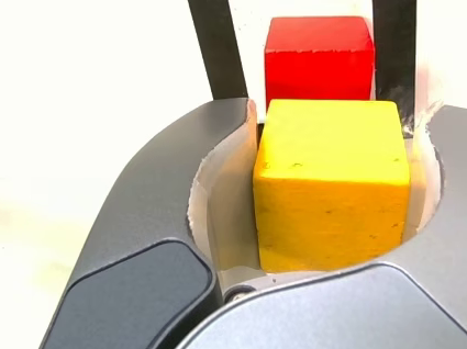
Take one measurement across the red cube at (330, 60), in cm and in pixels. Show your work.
Real span ≈ 4.0 cm
Opposite edges: (265, 62), (374, 59)
Apparent span = sqrt((374 - 265)^2 + (62 - 59)^2) = 109 px
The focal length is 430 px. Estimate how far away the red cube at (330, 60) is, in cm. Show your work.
Distance from the camera = focal length * real span / apparent span = 430 * 4.0 / 109 = 15.8 cm
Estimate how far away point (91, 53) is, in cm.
21.0
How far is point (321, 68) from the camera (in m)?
0.159
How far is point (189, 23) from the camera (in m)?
0.196
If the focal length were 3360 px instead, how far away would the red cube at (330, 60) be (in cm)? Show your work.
Distance from the camera = focal length * real span / apparent span = 3360 * 4.0 / 109 = 123.3 cm
